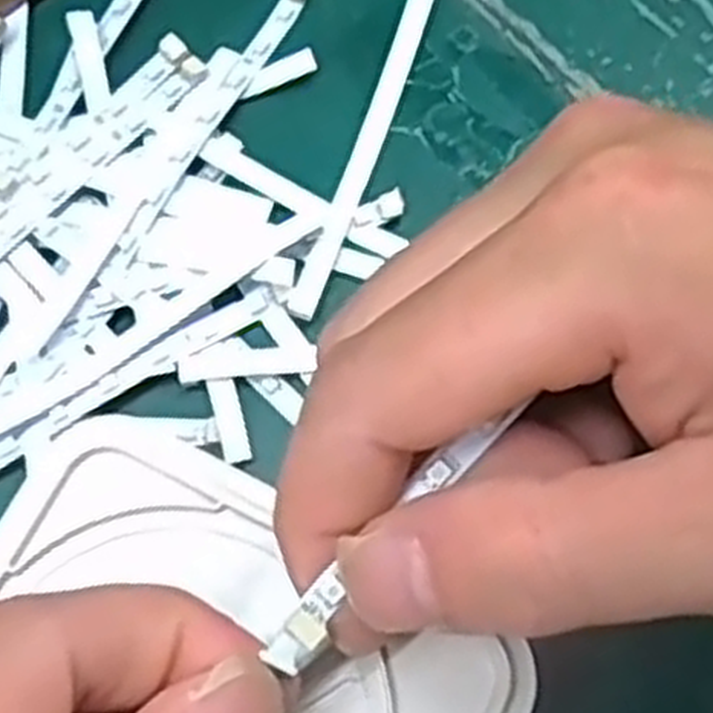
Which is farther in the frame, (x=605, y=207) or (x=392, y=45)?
(x=392, y=45)

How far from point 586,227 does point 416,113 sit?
132 mm

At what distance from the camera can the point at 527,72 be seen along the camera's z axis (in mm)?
280

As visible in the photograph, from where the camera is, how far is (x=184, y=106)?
0.883 ft

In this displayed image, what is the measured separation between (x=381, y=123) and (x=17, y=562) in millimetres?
131

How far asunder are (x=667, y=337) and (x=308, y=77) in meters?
0.15

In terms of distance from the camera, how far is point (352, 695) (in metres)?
0.20

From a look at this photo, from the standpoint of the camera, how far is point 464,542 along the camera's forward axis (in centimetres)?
16.1

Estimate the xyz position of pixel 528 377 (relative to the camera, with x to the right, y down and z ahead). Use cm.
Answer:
(2.3, 0.3, 15.8)

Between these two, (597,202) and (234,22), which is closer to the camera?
(597,202)

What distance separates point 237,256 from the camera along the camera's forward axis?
0.26 metres

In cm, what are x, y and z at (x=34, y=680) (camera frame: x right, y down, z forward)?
(-4.1, 4.1, 15.1)

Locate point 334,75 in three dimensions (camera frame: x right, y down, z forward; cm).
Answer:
(-0.5, -6.7, 27.8)

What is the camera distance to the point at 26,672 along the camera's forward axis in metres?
0.15

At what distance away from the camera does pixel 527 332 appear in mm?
155

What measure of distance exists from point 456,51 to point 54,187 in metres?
0.10

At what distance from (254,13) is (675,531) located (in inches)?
7.10

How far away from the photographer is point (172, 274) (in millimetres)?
258

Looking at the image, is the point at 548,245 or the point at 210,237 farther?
the point at 210,237

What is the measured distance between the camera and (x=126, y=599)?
167mm

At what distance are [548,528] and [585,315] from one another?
0.03 metres
